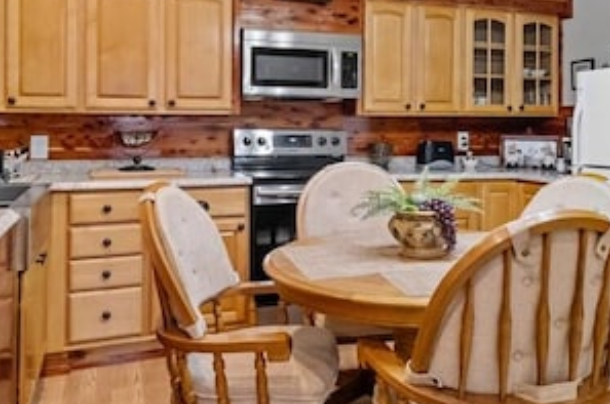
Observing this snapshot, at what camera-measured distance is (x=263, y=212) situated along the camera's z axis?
3365 millimetres

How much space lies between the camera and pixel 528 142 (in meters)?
4.29

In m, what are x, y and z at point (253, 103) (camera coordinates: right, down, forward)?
(-0.34, -0.68, 3.88)

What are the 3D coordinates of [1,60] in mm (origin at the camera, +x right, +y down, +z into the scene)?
(-1694, -802, 3207)

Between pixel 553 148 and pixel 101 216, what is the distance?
124 inches

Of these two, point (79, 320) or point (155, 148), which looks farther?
point (155, 148)

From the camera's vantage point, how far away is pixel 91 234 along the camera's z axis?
3055mm

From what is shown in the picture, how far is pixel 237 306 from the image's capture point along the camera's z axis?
3.42 m

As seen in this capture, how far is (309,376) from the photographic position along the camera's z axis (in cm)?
166

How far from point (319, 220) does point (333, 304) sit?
3.31 ft

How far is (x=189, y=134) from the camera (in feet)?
12.4

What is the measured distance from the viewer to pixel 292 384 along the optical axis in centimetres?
162

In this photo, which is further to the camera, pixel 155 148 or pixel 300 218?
pixel 155 148

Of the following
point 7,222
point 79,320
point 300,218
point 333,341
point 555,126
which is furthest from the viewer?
point 555,126

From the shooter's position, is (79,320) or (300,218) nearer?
(300,218)

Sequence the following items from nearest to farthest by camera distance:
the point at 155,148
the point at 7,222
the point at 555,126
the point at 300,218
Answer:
1. the point at 7,222
2. the point at 300,218
3. the point at 155,148
4. the point at 555,126

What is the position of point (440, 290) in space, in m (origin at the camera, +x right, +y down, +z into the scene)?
(0.27, 0.17, 1.13)

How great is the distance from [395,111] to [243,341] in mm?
2793

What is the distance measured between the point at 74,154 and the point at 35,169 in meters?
0.23

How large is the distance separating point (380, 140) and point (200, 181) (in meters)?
1.59

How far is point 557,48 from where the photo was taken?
14.3 ft

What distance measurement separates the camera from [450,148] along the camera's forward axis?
4349 millimetres

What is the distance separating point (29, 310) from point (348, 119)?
8.38 feet
